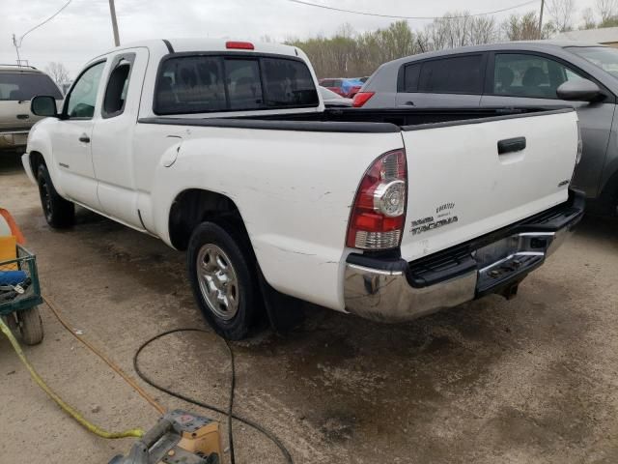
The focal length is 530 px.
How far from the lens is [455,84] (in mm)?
6035

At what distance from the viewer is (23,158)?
6.21 meters

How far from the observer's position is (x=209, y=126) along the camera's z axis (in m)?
3.04

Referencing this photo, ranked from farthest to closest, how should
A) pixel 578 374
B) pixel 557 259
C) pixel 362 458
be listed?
pixel 557 259, pixel 578 374, pixel 362 458

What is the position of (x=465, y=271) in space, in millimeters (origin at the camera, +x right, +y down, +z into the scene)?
(745, 186, 2508)

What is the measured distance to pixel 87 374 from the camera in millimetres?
3080

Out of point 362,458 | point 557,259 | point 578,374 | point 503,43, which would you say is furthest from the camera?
point 503,43

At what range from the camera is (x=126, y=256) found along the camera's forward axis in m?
5.14

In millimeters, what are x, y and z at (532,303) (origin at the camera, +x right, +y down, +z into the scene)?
(1653, 525, 3904)

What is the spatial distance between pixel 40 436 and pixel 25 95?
31.0ft

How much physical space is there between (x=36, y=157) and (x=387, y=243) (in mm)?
5081

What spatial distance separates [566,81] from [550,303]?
7.70 ft

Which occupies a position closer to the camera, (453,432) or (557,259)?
(453,432)

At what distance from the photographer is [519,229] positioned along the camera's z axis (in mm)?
2965

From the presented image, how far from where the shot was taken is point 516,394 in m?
2.82

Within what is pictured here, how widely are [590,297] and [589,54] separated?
8.51 feet

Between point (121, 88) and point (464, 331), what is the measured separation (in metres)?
3.13

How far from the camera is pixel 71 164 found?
4.92 m

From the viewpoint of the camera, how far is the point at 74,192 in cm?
500

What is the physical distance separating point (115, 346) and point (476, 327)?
2.38m

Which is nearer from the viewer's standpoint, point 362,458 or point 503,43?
point 362,458

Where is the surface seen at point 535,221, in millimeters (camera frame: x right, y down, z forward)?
(1346, -60, 3139)

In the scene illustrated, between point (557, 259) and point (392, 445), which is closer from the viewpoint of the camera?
point (392, 445)
